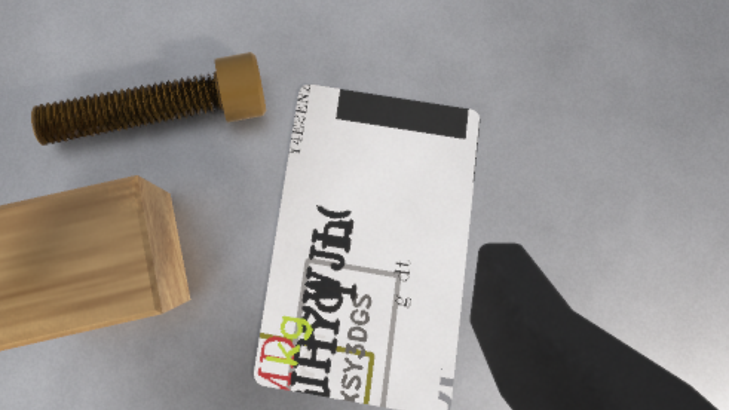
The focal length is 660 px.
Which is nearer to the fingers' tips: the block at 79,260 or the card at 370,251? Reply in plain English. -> The block is closer.
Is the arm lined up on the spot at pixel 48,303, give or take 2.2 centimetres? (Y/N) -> N
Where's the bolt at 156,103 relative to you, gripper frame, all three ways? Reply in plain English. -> Should be 2.5 centimetres left, 1.3 centimetres up and 6.5 centimetres forward.
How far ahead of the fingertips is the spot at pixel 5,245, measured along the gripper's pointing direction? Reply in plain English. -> About 1.5 centimetres.
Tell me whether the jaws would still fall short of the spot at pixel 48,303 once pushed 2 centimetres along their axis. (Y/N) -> N
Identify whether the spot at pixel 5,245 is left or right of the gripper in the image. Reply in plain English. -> left
